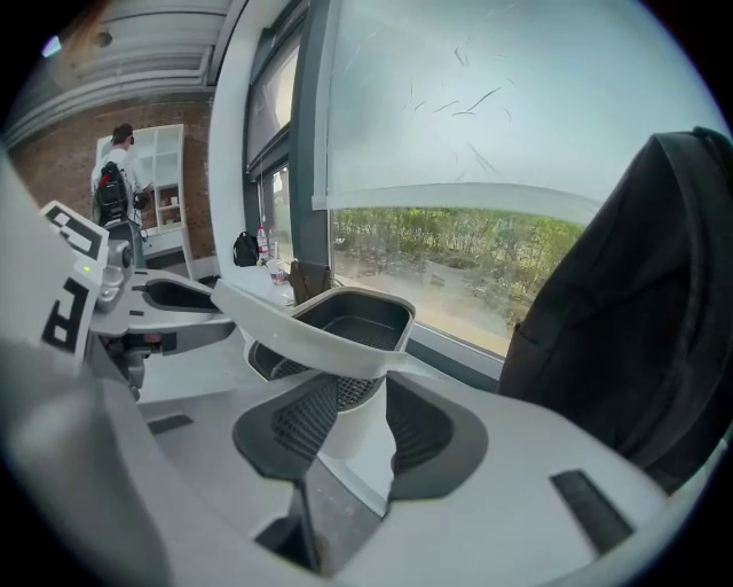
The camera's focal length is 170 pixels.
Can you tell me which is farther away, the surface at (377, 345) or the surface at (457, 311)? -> surface at (457, 311)
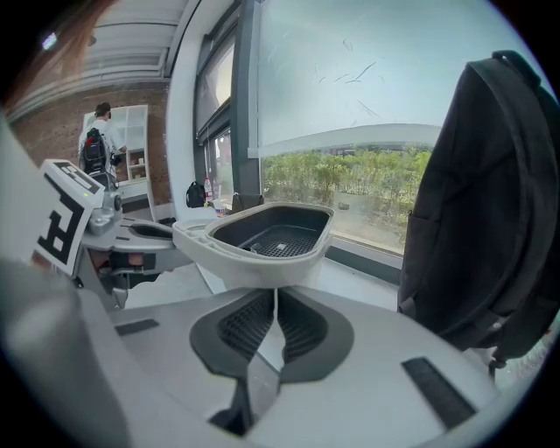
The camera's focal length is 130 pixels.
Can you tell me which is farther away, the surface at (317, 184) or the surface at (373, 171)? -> surface at (317, 184)
